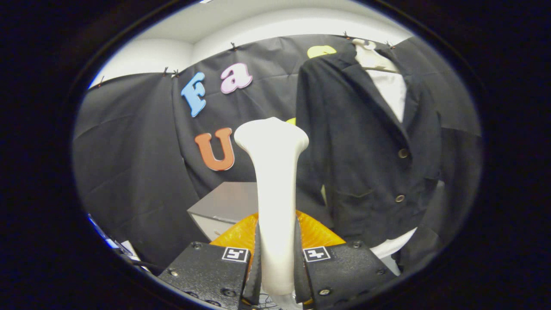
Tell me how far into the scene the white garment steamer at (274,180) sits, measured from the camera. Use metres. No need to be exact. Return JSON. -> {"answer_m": 0.12}
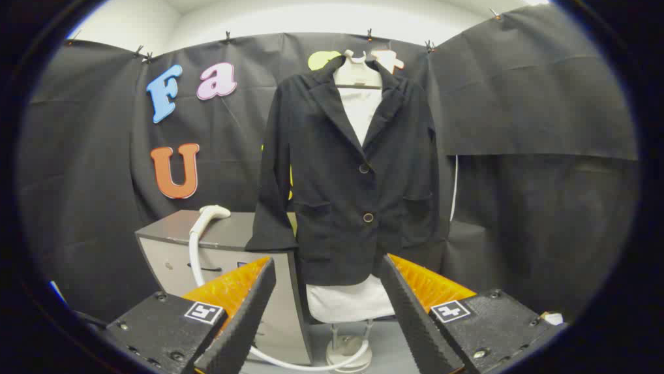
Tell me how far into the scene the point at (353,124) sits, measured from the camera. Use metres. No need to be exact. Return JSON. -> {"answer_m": 0.46}
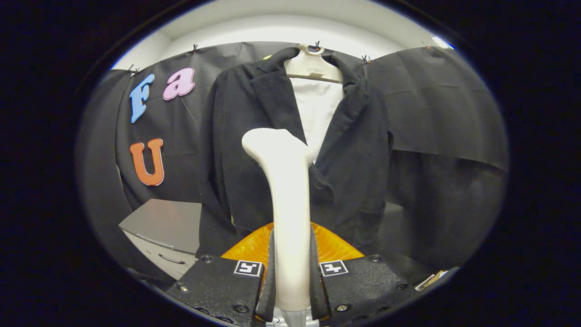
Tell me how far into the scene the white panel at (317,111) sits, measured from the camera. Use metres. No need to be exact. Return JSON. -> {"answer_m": 0.24}
